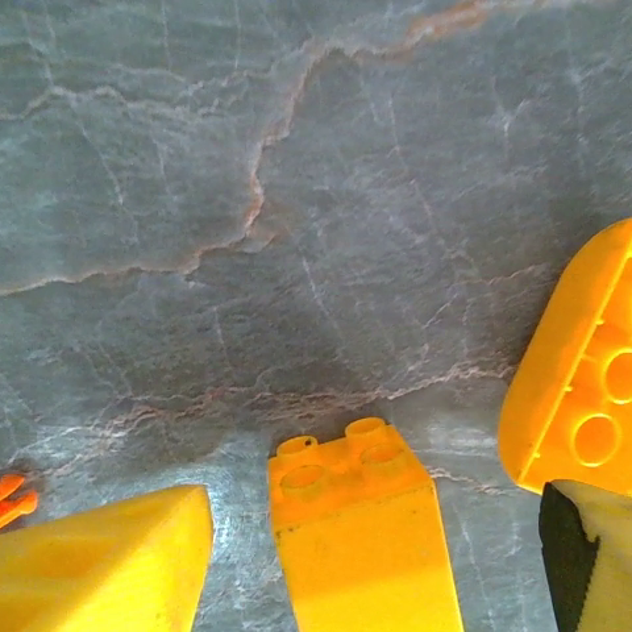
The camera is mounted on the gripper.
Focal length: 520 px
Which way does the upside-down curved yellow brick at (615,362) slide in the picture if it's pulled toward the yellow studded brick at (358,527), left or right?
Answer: left
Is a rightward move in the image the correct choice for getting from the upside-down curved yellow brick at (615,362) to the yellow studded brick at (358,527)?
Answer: no
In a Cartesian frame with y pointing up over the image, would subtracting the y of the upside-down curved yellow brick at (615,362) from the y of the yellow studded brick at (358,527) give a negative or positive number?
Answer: negative
